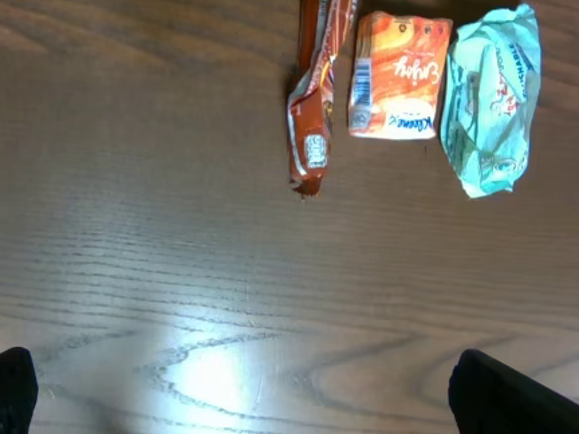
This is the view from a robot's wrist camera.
(1) Check the wrist cam and decide if the hand goes up or down to aim at the long orange-brown snack wrapper.
Solution: It's up.
(2) image from the wrist: is it up or down to get on the packet at (401, 50)
Solution: Nudge it up.
(3) Figure out whether the packet at (401, 50) lies left or right of the hand.
Solution: Right, judging by the image.
(4) Gripper needs to go left or right to reach the long orange-brown snack wrapper?
Solution: It's right for the long orange-brown snack wrapper.
